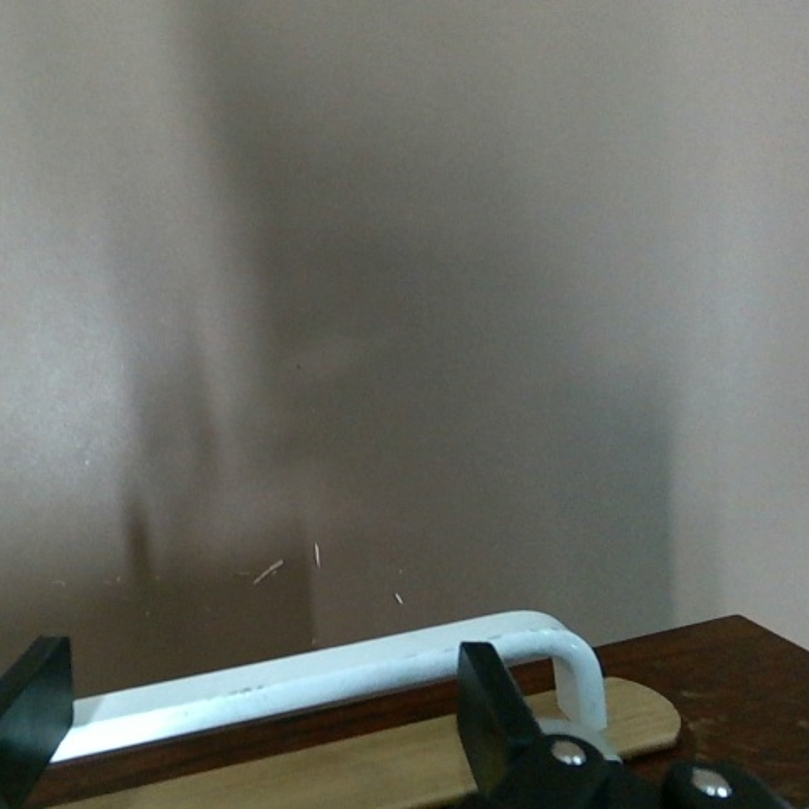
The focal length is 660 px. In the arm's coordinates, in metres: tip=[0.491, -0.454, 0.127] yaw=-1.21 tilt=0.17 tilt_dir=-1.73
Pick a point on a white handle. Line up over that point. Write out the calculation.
White handle: pixel (321, 683)
Where the gripper would land: (267, 658)
Offset right in the image ≈ 0.012 m
Offset up in the image ≈ -0.002 m
Image right, in the arm's axes = (cos(yaw), sin(yaw)) = (cos(-1.21), sin(-1.21)) = (0.353, -0.936)
Image up, in the arm's axes = (-sin(yaw), cos(yaw)) = (0.936, 0.353)
Move = offset right * image right + offset up * image up = 0.012 * (0.353, -0.936) + (-0.002) * (0.936, 0.353) = (0.002, -0.012) m
Target = tip + move = (0.491, -0.454) + (0.002, -0.012) = (0.493, -0.466) m
Length of the move = sqrt(0.002^2 + (-0.012)^2) = 0.012 m
Already lined up (within 0.02 m)? 0.012 < 0.02, so yes
